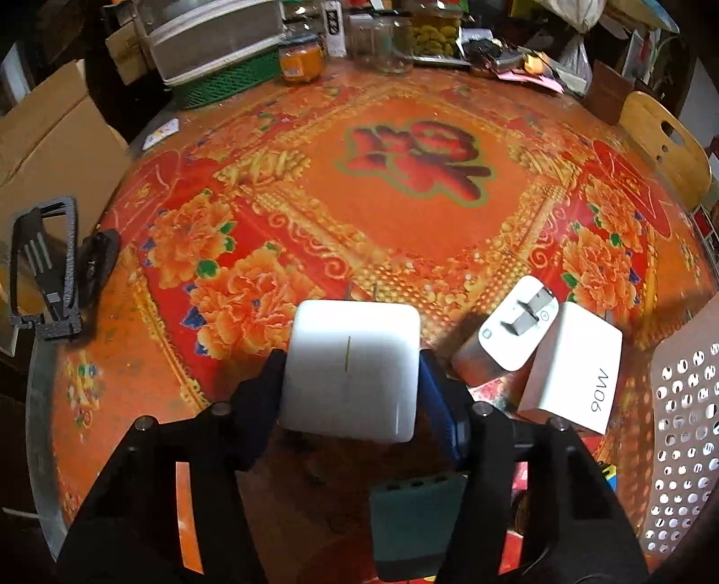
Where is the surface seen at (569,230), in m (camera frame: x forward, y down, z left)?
(0.169, -0.043, -0.175)

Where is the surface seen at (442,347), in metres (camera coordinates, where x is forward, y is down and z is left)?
(0.141, 0.034, -0.049)

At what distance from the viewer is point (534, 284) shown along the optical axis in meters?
0.101

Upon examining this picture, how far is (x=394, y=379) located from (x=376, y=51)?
16.45 inches

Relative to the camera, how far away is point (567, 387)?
90mm

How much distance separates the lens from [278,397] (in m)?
0.094

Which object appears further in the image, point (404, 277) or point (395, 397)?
point (404, 277)

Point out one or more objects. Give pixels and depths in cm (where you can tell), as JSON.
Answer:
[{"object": "white perforated basket", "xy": [682, 426]}, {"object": "round table", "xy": [404, 224], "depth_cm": 18.1}, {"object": "small white plug", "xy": [507, 332], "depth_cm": 9.4}, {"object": "white charger", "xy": [570, 372], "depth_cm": 9.3}, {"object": "dark teal block", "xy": [416, 521]}, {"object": "flat white square adapter", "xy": [351, 369], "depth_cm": 9.9}]

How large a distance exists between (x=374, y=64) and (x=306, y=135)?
21.0cm

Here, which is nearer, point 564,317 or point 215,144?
point 564,317

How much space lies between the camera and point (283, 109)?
28.4 centimetres

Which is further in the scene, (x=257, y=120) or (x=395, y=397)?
(x=257, y=120)

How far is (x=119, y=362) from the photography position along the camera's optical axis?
0.148m

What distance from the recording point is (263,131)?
261 mm

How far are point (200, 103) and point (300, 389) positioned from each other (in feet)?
1.558

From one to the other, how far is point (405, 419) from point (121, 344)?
20.6 cm

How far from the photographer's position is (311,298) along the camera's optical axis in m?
0.161

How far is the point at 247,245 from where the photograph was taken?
185 mm
